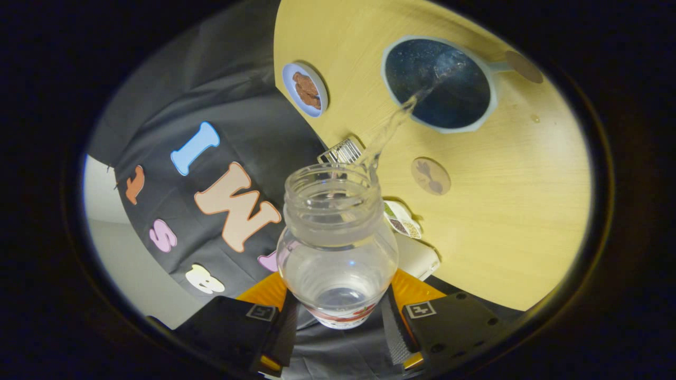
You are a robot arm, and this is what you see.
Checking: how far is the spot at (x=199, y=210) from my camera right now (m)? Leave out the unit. 0.60
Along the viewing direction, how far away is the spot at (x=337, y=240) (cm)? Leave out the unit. 7
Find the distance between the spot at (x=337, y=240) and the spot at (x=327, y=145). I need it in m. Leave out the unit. 0.67
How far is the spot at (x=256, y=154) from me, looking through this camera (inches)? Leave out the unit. 26
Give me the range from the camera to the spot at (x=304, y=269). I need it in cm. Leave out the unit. 8
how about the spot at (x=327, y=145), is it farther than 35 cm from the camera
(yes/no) yes
